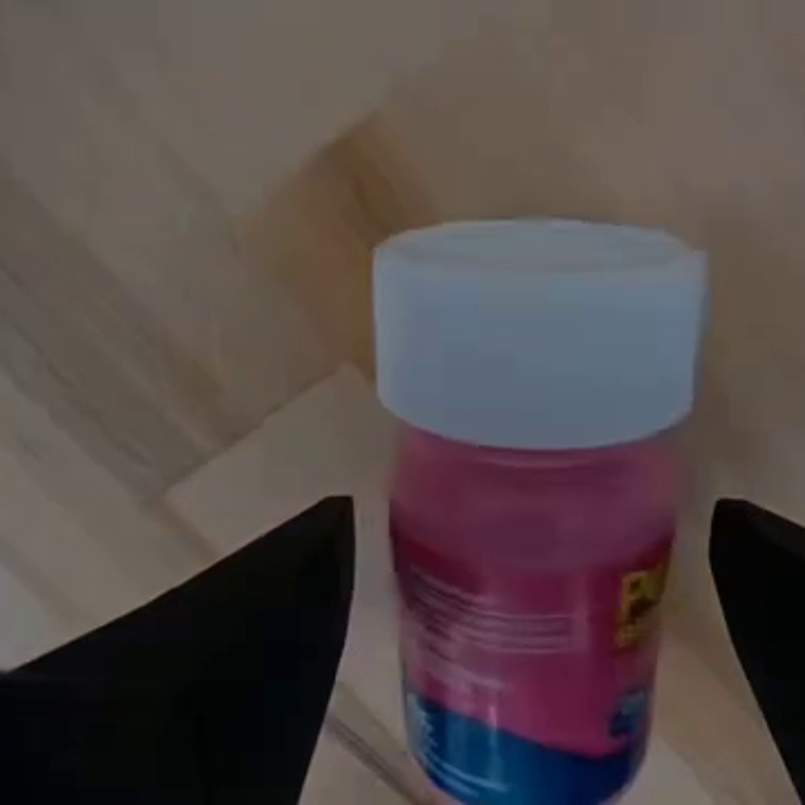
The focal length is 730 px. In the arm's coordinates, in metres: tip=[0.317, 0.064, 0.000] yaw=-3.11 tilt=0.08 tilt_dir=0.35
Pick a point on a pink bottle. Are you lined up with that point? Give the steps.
Pink bottle: pixel (535, 493)
Spot straight below the gripper: (550, 535)
Offset right in the picture ≈ -0.002 m
Offset up in the picture ≈ 0.017 m
Picture right, in the arm's axes = (cos(yaw), sin(yaw)) = (cos(-3.11), sin(-3.11)) = (-1.000, -0.032)
Picture up, in the arm's axes = (-sin(yaw), cos(yaw)) = (0.032, -1.000)
Move = offset right * picture right + offset up * picture up = -0.002 * (-1.000, -0.032) + 0.017 * (0.032, -1.000) = (0.003, -0.017) m
New position = tip + move = (0.317, 0.064) + (0.003, -0.017) = (0.320, 0.047) m
Distance to move = sqrt(0.003^2 + (-0.017)^2) = 0.017 m
Lined up (within 0.02 m)? 0.017 < 0.02, so yes
